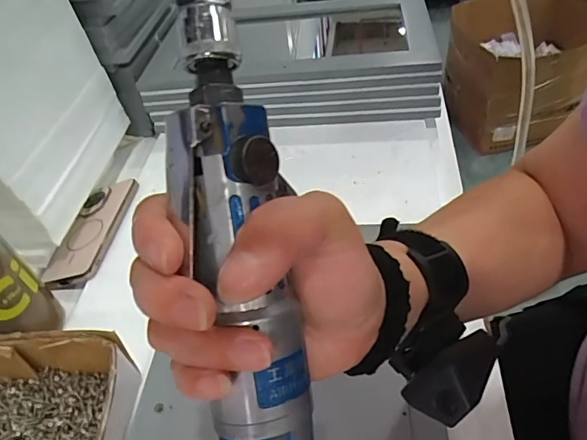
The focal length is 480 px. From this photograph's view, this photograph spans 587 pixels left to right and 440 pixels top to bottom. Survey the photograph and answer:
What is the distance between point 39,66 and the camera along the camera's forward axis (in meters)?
0.638

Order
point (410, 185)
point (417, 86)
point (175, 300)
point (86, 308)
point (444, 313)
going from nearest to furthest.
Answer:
point (175, 300) < point (444, 313) < point (86, 308) < point (410, 185) < point (417, 86)

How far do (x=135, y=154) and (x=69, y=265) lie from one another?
27.6 cm

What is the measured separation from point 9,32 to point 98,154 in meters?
0.198

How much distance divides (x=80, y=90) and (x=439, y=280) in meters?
0.623

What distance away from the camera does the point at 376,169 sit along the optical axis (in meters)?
0.614

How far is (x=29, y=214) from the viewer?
533 mm

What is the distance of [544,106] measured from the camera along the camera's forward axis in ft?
5.873

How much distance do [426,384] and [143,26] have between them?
69.8cm

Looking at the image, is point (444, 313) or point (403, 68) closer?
point (444, 313)

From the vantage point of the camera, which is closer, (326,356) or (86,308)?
(326,356)

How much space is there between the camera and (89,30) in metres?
0.689

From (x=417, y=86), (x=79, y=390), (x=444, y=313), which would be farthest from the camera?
(x=417, y=86)

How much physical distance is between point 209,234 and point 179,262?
18mm

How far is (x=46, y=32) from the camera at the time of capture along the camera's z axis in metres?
0.619

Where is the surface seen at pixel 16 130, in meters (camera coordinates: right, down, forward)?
(-0.363, -0.117, 0.639)

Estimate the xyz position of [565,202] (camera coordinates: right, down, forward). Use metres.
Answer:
(0.182, -0.011, 0.313)

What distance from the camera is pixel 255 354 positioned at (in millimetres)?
164

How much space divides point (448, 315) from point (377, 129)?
494 mm

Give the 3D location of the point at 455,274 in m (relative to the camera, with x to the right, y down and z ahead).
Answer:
(0.089, 0.030, 0.258)

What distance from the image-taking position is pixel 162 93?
0.719 metres

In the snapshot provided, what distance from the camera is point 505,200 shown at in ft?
1.020

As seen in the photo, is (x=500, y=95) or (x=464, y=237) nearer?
(x=464, y=237)
